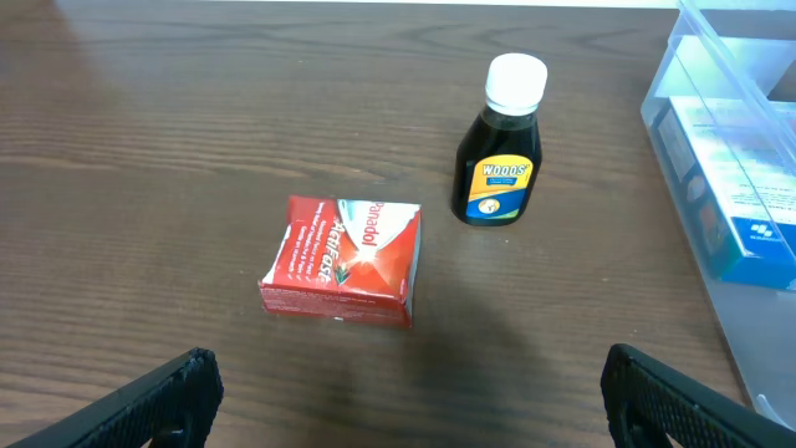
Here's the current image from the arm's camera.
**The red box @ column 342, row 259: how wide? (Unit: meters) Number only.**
0.078

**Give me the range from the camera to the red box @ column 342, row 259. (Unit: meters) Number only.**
0.224

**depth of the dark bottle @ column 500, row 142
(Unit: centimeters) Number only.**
23.0

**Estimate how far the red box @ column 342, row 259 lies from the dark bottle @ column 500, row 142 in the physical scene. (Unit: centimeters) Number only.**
11.1

